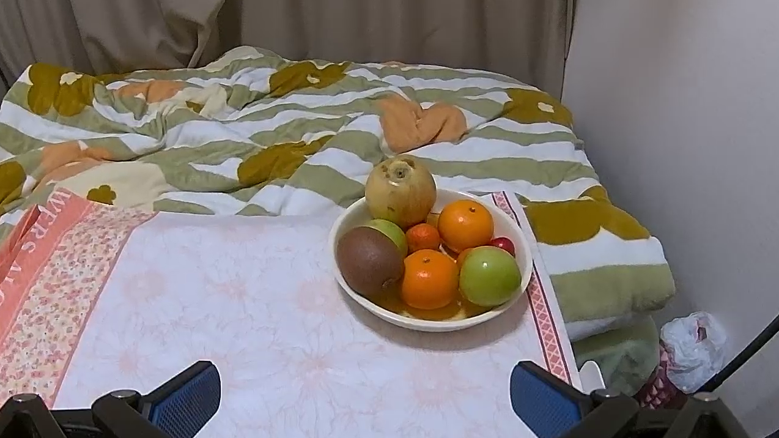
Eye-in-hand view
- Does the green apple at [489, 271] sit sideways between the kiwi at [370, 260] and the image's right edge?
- Yes.
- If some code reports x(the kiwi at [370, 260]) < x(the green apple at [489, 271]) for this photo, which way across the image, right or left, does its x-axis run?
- Right.
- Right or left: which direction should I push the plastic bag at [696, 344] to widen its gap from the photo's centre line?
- Right.
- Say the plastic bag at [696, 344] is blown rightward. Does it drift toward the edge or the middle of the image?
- The edge.
